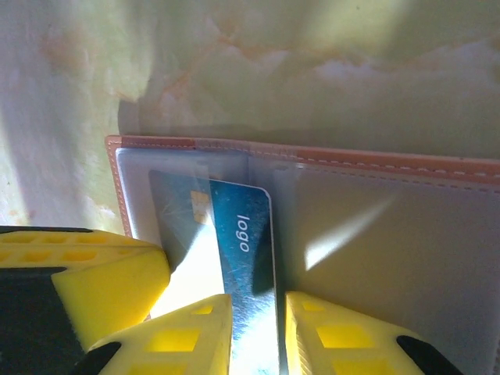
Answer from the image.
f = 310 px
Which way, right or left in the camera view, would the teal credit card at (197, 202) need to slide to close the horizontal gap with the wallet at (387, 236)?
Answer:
right
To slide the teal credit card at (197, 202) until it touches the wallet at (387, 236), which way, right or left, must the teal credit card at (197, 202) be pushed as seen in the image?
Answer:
right
